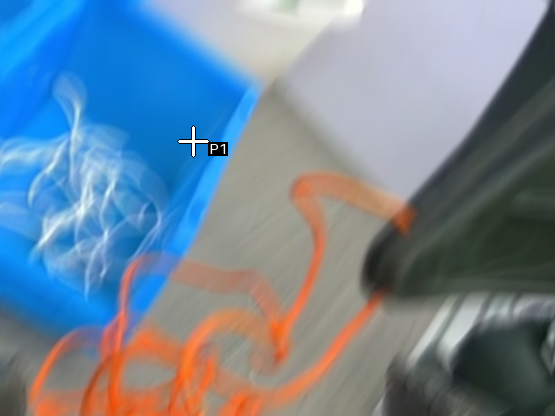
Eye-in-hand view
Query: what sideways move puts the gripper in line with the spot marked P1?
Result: left: 0.6 inches
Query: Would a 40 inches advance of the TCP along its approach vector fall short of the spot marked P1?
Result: no
